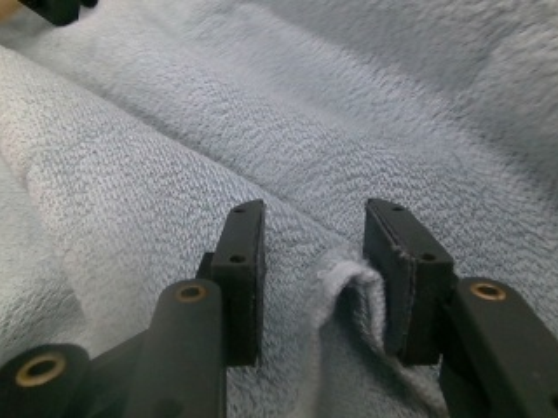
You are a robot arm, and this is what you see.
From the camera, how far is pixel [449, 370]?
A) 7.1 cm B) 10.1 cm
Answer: A
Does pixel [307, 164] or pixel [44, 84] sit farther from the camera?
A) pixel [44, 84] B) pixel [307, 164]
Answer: A
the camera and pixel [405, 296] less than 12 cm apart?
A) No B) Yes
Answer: B
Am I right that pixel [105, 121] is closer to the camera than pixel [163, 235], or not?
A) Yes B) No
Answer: B
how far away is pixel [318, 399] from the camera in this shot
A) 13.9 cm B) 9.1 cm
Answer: B
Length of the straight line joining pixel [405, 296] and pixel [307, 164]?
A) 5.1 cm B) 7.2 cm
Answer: B
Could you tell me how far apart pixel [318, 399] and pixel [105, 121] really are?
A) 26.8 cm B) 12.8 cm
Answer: B
